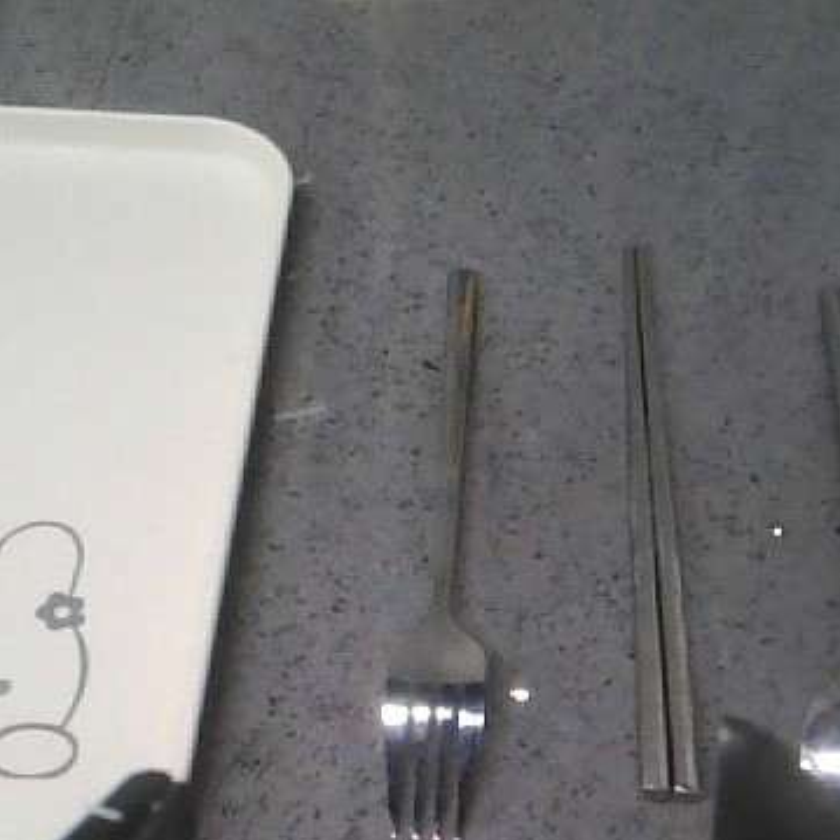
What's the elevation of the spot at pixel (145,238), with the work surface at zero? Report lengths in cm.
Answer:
approx. 0.0 cm
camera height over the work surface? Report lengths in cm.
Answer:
approx. 25.3 cm
